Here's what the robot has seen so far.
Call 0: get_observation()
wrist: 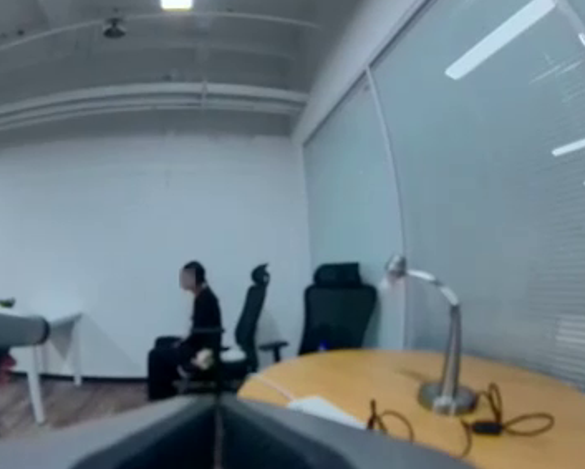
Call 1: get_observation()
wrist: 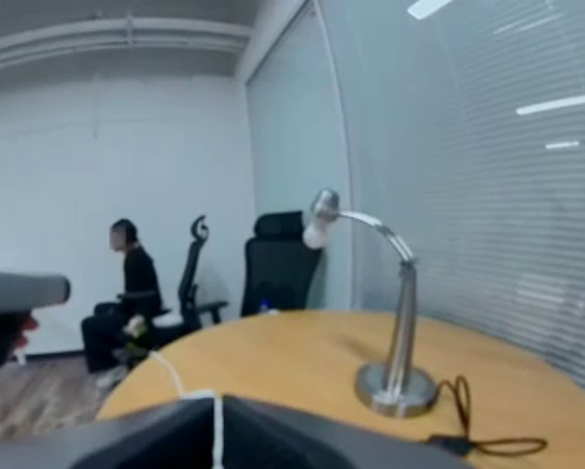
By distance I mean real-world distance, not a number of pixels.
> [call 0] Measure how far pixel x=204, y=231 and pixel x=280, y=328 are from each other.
Around 4.0 feet
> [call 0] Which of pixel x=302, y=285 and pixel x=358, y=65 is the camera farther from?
Pixel x=302, y=285
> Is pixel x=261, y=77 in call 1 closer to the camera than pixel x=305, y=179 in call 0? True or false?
True
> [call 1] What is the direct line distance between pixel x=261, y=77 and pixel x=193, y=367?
Around 6.9 feet
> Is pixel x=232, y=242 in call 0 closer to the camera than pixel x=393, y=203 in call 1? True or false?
False
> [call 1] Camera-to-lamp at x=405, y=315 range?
Around 1.3 feet
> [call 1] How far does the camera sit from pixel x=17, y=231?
Around 4.2 feet
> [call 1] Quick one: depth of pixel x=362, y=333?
Around 2.4 feet
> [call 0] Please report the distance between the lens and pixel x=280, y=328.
Around 7.8 feet
